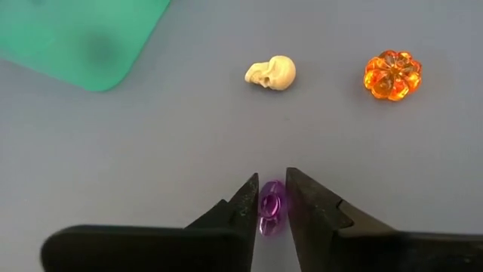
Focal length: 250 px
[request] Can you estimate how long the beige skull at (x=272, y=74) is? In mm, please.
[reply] 22
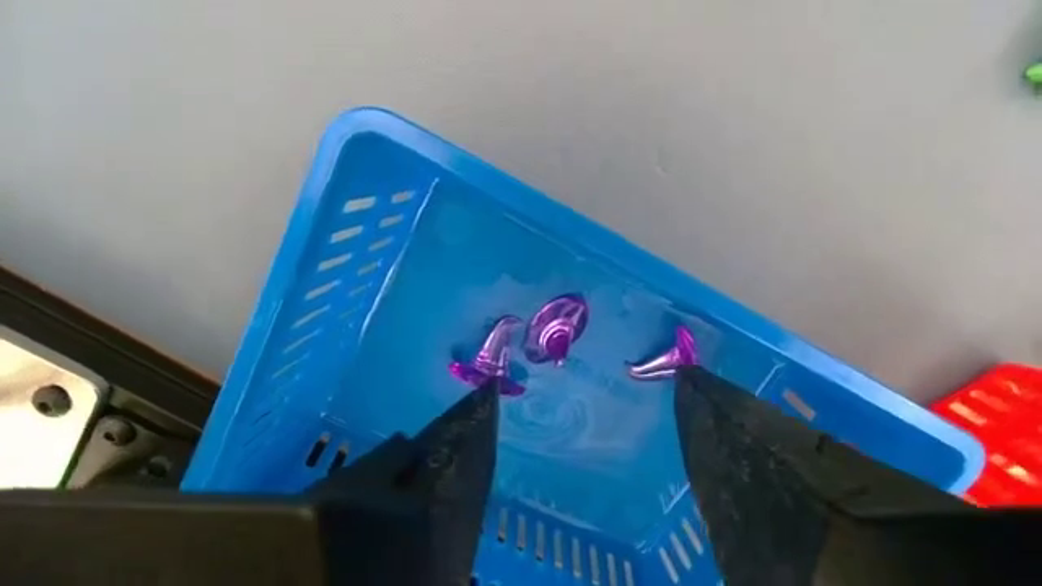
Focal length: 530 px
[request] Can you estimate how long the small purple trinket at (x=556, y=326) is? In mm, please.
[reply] 25
